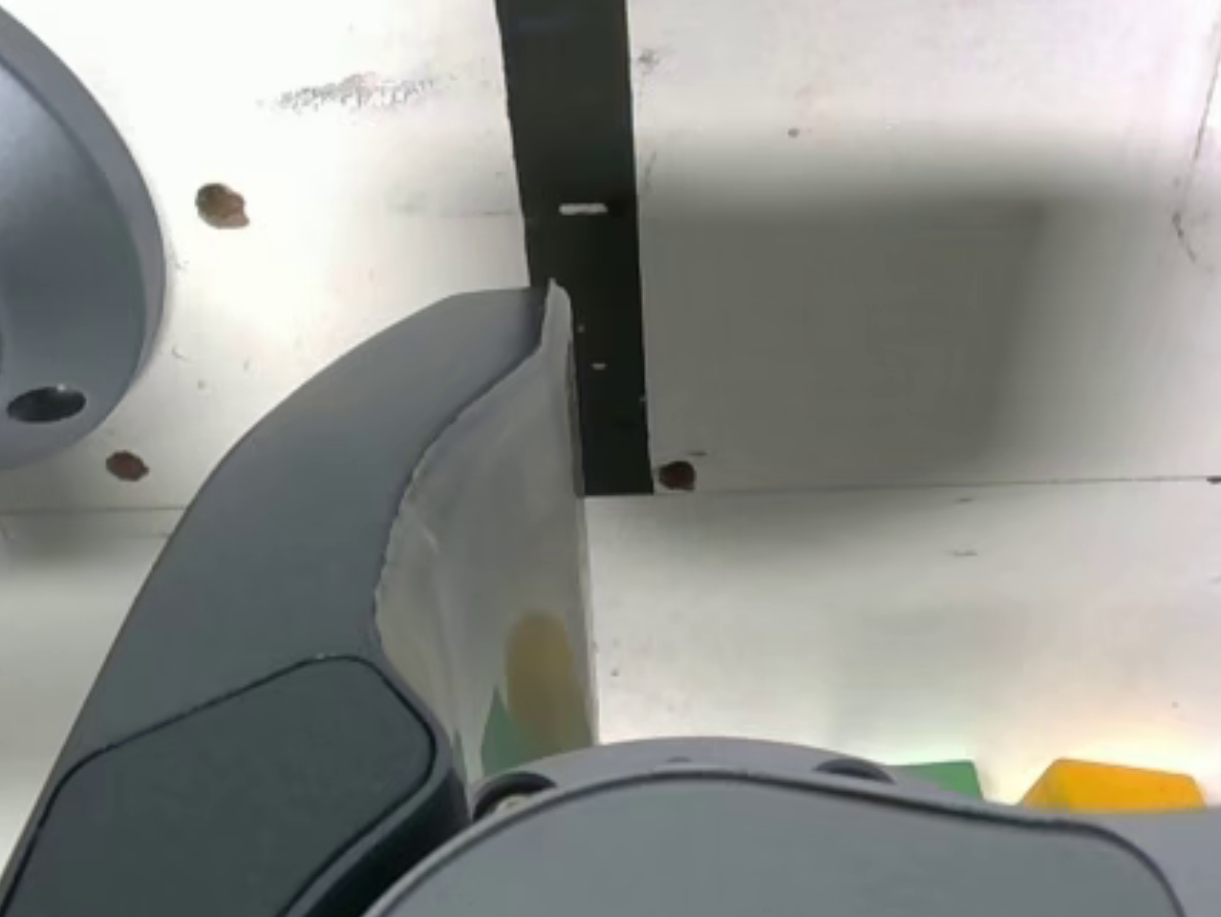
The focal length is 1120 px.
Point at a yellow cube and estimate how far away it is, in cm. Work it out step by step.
Pixel: (1076, 786)
Opposite edges: (1033, 786), (1196, 786)
Apparent size = 1196 - 1033 = 163 px
Real size ≈ 4.3 cm
Depth = focal length * real size / apparent size = 1120 * 4.3 / 163 = 29.5 cm
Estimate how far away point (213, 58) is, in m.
0.177
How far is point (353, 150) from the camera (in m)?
0.186
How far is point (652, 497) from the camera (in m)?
0.236
